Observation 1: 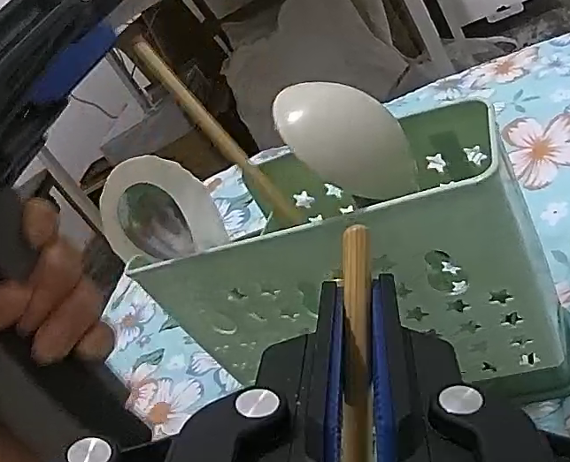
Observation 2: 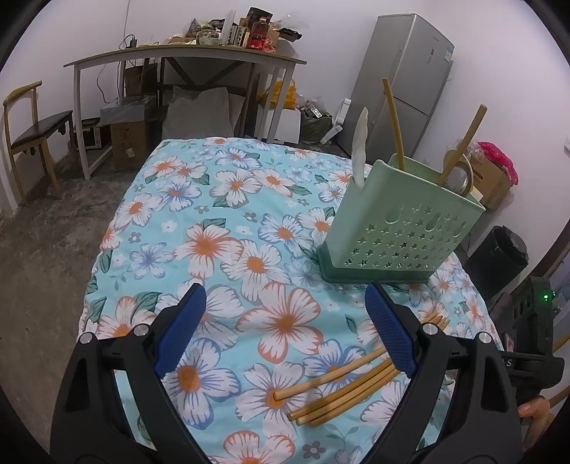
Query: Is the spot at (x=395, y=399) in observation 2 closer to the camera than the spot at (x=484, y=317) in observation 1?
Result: Yep
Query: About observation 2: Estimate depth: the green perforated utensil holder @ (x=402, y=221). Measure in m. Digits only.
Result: 0.190
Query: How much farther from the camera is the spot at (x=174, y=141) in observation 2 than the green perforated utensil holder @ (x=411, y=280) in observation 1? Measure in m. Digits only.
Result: 0.178
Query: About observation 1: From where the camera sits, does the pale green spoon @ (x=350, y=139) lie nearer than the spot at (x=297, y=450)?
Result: Nope
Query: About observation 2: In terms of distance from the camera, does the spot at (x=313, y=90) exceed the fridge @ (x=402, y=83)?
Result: Yep
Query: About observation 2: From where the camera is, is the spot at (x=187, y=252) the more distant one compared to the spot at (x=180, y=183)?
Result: Nope
